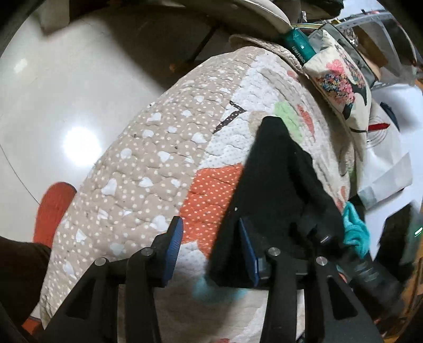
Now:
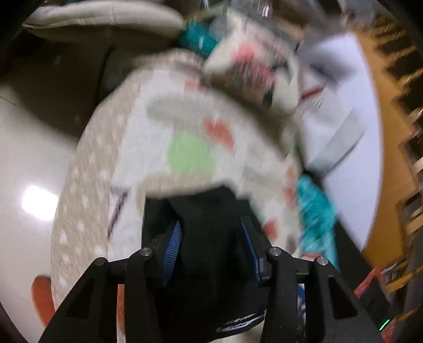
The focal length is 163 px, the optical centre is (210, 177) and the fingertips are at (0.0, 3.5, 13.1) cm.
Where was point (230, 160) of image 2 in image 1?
[310, 145]
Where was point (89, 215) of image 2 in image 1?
[200, 108]
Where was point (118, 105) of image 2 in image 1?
[238, 59]
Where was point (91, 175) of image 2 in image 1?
[210, 86]
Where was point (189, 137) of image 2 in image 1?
[288, 107]
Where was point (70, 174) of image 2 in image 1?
[182, 84]
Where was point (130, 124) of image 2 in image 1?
[250, 73]
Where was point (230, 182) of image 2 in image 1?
[312, 159]
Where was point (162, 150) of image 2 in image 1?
[271, 102]
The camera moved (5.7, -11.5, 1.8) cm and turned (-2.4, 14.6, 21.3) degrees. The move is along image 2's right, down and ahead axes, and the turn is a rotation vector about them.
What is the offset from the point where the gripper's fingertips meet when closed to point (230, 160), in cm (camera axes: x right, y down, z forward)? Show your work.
Same point in image 1: (310, 145)
Lens distortion: too large to triangulate
Estimated depth ≈ 33.6 cm
Right of the camera = (x − centre x) × depth / focal length = (230 − 210) × 33.6 / 163 = 4.1 cm
Down from the camera = (y − centre y) × depth / focal length = (160 − 177) × 33.6 / 163 = -3.5 cm
Offset = (right, down, depth) − fingertips = (4.1, -3.5, 33.6) − (0.0, 3.5, 13.1) = (4.1, -7.0, 20.5) cm
Between the fingers? no
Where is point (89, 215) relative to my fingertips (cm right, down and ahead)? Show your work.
Same point in image 1: (200, 108)
Lens distortion: too large to triangulate
Estimated depth ≈ 14.9 cm
Right of the camera ≈ -14.3 cm
Down from the camera ≈ 4.5 cm
Offset = (right, down, depth) − fingertips = (-14.3, 4.5, 14.9) − (0.0, 3.5, 13.1) = (-14.3, 1.0, 1.8) cm
Between the fingers? no
